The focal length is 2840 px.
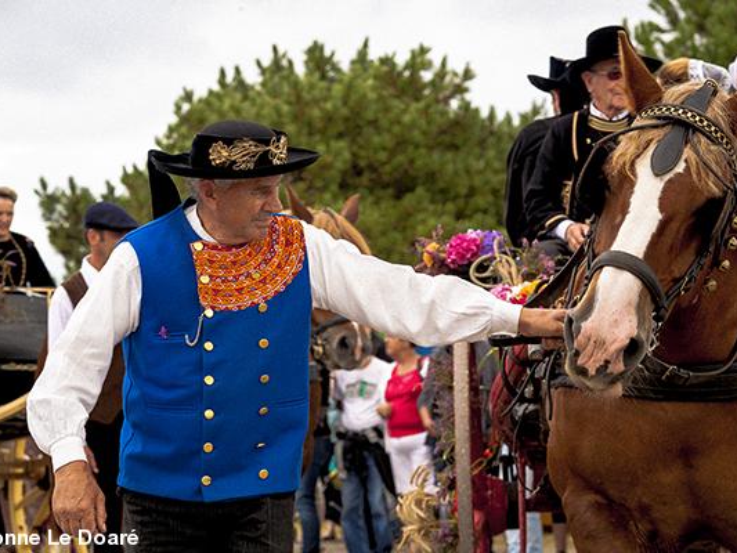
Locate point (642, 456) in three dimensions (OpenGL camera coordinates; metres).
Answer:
(0.92, -0.61, -9.55)

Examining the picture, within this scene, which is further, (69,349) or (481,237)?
(481,237)

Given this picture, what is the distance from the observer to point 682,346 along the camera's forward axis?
31.2 ft

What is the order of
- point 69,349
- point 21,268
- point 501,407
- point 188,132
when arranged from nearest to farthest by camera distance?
1. point 69,349
2. point 501,407
3. point 21,268
4. point 188,132

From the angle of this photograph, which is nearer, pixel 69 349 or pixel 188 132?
pixel 69 349

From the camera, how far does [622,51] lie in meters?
9.38

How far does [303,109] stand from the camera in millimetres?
49293

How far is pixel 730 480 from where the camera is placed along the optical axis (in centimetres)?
930

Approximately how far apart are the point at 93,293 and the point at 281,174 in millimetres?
814

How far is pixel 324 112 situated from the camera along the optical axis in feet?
161

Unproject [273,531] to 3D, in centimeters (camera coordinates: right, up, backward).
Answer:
(-30, -81, -904)

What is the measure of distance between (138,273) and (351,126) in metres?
40.6

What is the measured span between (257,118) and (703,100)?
3866 centimetres

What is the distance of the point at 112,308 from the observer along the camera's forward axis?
883cm

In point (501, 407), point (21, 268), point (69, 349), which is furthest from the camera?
point (21, 268)

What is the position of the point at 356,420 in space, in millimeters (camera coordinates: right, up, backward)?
(-103, -1196, -23500)

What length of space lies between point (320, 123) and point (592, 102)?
35.2 m

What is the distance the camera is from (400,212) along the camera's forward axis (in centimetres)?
4677

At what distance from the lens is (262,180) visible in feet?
30.4

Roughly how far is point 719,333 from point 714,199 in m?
0.78

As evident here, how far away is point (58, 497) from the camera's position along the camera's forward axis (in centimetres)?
802

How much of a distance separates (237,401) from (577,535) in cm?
150

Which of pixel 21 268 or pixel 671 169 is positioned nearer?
pixel 671 169
